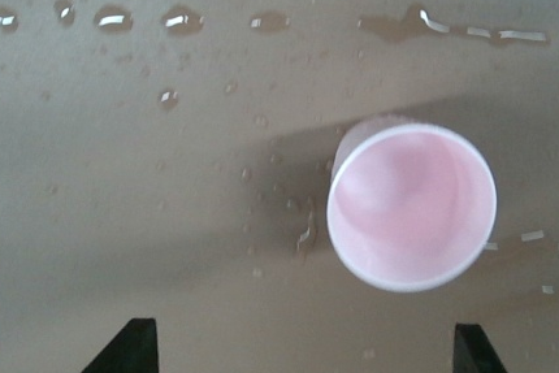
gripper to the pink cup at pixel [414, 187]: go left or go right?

right

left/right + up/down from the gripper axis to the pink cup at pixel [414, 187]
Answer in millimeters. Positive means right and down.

[55, -34]

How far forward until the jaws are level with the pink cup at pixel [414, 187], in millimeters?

140

